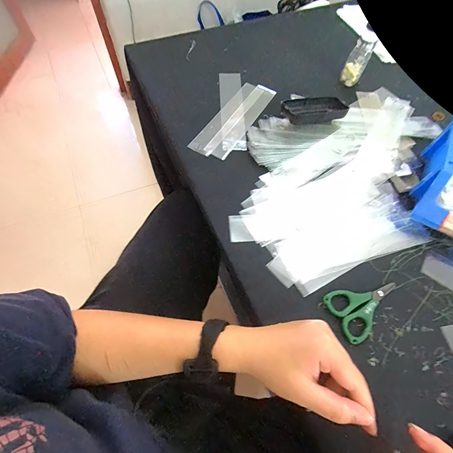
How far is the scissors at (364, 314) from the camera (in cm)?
32.4
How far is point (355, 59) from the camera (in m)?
0.476
